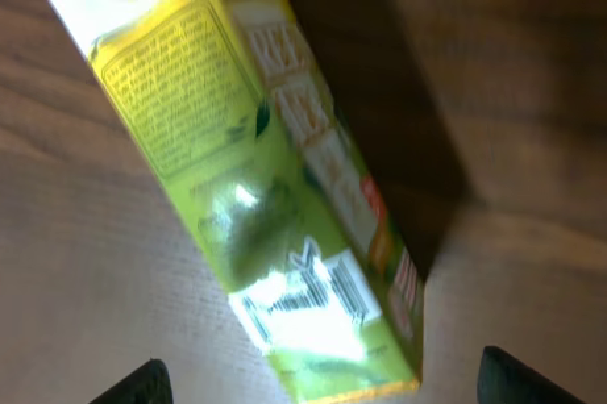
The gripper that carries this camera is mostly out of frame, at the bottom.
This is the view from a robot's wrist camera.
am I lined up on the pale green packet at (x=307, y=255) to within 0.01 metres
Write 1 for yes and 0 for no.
0
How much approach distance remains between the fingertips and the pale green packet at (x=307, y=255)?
0.8 inches from the fingertips.
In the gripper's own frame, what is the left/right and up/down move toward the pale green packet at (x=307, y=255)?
You'd move 0.1 inches left and 0.9 inches up.
